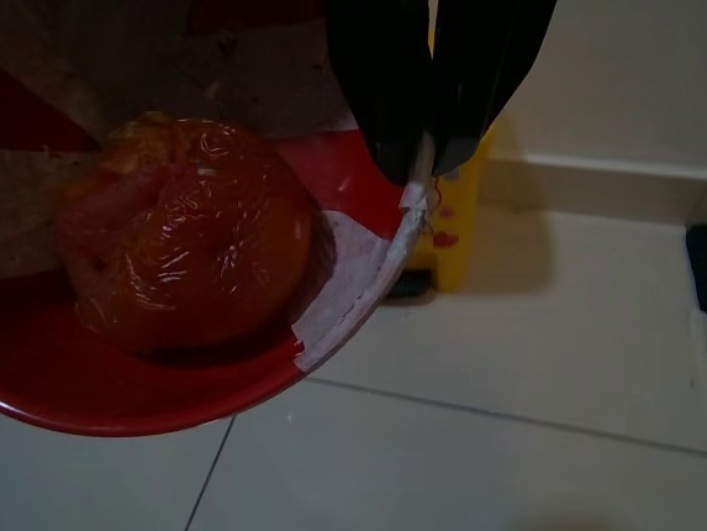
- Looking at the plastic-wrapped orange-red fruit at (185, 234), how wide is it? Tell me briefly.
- Close to 2.9 inches.
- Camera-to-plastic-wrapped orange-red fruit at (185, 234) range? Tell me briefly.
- Looks like 5.0 inches.
